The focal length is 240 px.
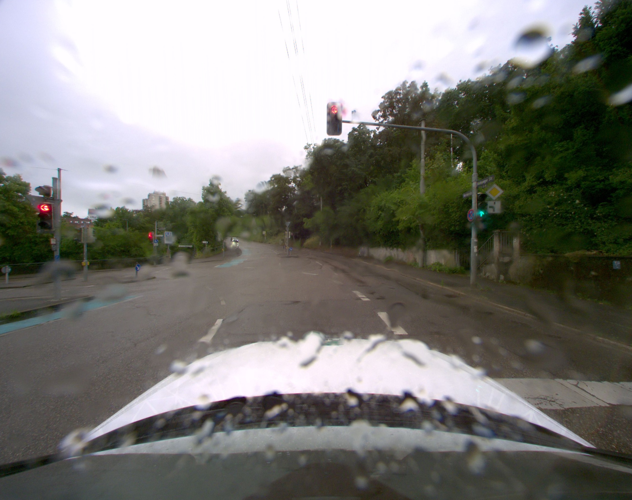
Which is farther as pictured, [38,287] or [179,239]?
[179,239]

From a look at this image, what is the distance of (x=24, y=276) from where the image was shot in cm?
1900

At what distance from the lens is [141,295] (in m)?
8.76

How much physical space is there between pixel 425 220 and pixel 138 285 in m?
15.6

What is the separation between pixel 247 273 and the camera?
14519 millimetres

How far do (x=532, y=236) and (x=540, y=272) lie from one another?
1.20 meters

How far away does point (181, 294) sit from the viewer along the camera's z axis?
857 centimetres

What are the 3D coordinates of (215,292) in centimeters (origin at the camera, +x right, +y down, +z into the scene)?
(-384, 159, 867)

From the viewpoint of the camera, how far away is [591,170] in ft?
22.2

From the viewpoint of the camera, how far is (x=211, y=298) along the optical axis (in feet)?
25.2

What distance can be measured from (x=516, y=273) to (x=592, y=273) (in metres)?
2.35

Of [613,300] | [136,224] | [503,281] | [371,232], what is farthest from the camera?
[136,224]

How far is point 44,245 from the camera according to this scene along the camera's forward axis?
21536mm

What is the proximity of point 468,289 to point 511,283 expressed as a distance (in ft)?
7.52

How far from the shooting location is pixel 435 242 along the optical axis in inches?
547

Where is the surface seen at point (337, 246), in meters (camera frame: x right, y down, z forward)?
(2.67, -0.26, 36.66)

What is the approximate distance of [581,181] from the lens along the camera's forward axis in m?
6.92

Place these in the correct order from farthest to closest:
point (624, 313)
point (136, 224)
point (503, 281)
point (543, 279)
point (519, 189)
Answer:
1. point (136, 224)
2. point (503, 281)
3. point (519, 189)
4. point (543, 279)
5. point (624, 313)

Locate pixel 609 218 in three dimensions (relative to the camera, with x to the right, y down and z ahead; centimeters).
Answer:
(758, -78, 619)

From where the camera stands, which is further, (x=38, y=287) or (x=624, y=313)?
(x=38, y=287)

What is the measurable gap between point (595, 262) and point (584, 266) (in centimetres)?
29

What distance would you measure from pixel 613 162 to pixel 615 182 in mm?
1793

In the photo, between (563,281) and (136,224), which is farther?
(136,224)
